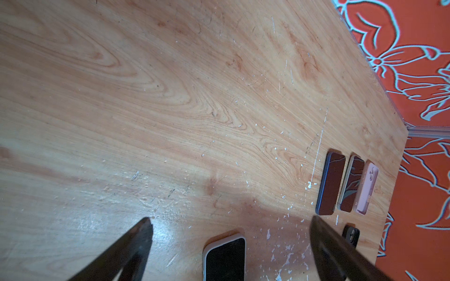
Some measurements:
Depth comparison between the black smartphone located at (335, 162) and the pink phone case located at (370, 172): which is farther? The pink phone case
